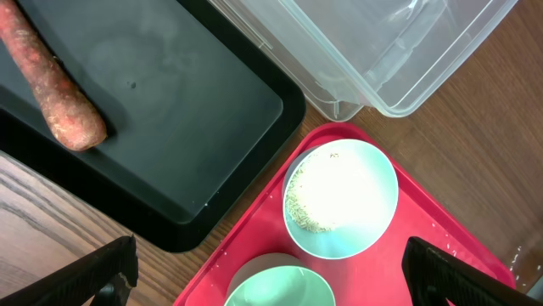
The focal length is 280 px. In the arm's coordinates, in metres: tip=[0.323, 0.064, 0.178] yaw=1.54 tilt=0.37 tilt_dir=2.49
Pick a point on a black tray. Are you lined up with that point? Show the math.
Black tray: at (200, 105)
Going straight down, the gripper lands at: (230, 157)
Error right in the picture ~ -0.027 m
Error up in the picture ~ 0.051 m
Picture right, in the arm's axes = (cos(yaw), sin(yaw)) = (cos(1.54), sin(1.54)) = (0.031, 1.000)
Picture up, in the arm's axes = (-sin(yaw), cos(yaw)) = (-1.000, 0.031)
Move = error right * picture right + error up * picture up = -0.027 * (0.031, 1.000) + 0.051 * (-1.000, 0.031) = (-0.052, -0.025) m
Goal = tip + move = (0.323, 0.064) + (-0.052, -0.025) = (0.271, 0.039) m
Distance to move = sqrt((-0.052)**2 + (-0.025)**2) = 0.058 m
Lined up (within 0.02 m)? 0.058 >= 0.02, so no
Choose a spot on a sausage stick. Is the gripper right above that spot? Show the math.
Sausage stick: at (74, 120)
Going straight down, the gripper lands at: (230, 157)
Error right in the picture ~ -0.122 m
Error up in the picture ~ 0.039 m
Picture right, in the arm's axes = (cos(yaw), sin(yaw)) = (cos(1.54), sin(1.54)) = (0.031, 1.000)
Picture up, in the arm's axes = (-sin(yaw), cos(yaw)) = (-1.000, 0.031)
Move = error right * picture right + error up * picture up = -0.122 * (0.031, 1.000) + 0.039 * (-1.000, 0.031) = (-0.043, -0.121) m
Goal = tip + move = (0.323, 0.064) + (-0.043, -0.121) = (0.280, -0.057) m
Distance to move = sqrt((-0.043)**2 + (-0.121)**2) = 0.128 m
Lined up (within 0.02 m)? 0.128 >= 0.02, so no
